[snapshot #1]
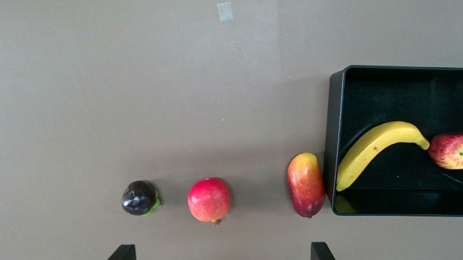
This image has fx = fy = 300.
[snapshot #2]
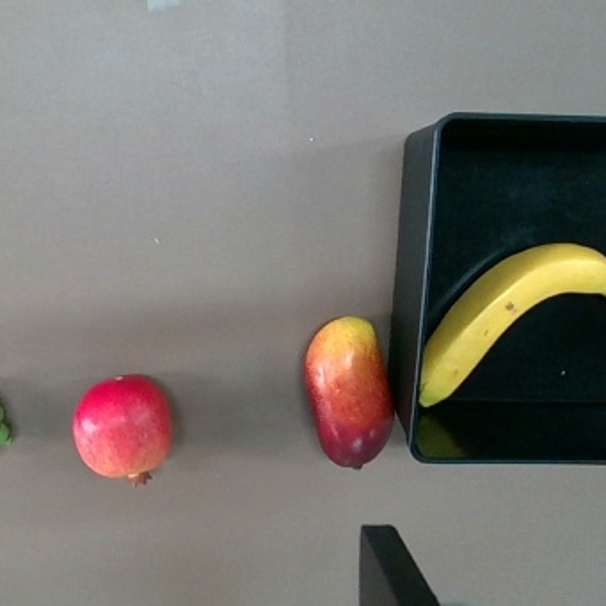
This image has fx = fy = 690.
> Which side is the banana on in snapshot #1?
right
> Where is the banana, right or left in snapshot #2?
right
